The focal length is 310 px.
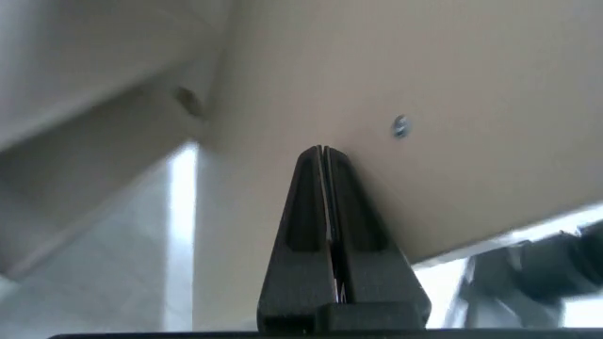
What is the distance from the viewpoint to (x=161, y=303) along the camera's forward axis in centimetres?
64.3

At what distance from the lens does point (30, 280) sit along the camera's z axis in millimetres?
569

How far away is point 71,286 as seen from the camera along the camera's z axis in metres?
0.589

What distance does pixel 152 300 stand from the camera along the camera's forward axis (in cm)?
63.6

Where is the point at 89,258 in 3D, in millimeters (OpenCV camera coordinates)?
(-430, 174, 623)

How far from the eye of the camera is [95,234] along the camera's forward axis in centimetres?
64.6

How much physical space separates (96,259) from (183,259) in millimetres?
169

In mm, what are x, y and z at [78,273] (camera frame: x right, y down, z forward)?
(-439, 199, 603)

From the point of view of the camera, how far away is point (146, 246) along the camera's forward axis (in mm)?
673

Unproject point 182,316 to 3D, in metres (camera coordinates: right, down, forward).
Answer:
(-0.250, 0.304, 0.647)

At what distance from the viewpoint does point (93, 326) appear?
574mm

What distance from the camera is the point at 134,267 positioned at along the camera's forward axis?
0.650m

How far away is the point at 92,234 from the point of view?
0.643 meters
